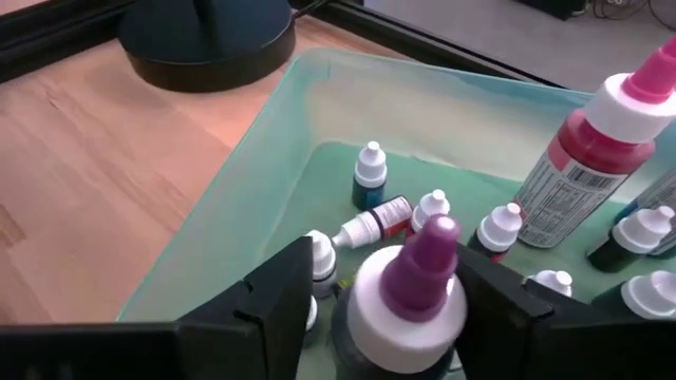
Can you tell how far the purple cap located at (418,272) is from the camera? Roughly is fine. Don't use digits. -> sixty-one millimetres
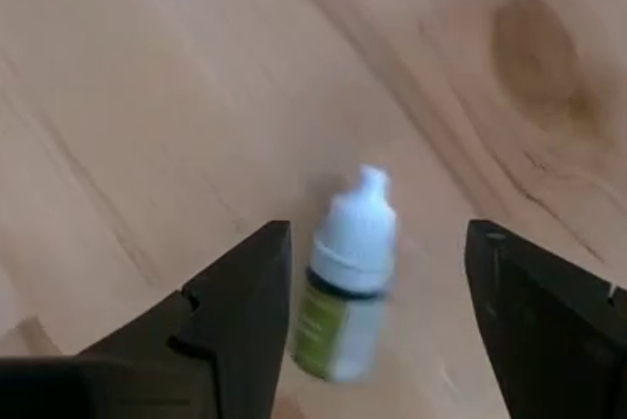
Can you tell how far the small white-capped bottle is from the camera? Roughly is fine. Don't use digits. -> one hundred twenty-five millimetres
